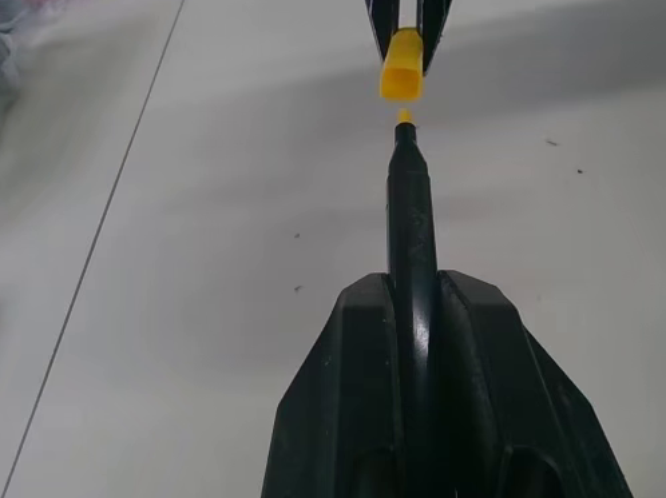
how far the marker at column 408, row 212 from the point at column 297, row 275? 112 mm
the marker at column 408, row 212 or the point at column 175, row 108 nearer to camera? The marker at column 408, row 212
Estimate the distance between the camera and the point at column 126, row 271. 235 mm
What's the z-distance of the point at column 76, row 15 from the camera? 406 mm
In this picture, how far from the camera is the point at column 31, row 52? 385 mm
